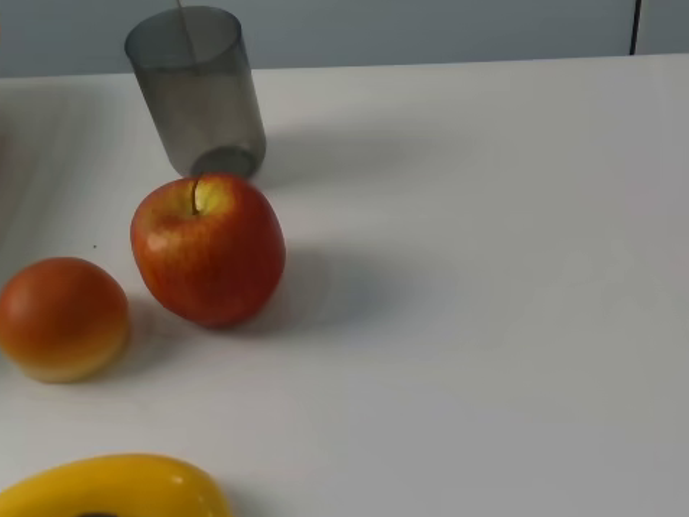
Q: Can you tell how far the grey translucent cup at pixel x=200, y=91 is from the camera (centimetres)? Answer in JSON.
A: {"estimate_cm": 52.1}
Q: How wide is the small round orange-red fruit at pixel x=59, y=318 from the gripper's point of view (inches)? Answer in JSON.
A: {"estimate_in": 2.5}
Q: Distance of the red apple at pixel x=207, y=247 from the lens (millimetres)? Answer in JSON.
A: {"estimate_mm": 439}
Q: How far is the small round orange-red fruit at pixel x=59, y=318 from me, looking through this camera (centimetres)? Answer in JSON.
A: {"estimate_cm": 43.1}
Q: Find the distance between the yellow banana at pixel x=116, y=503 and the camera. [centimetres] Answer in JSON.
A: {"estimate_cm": 37.6}
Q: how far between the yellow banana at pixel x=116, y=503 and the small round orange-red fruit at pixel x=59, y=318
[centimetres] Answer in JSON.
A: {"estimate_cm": 10.8}
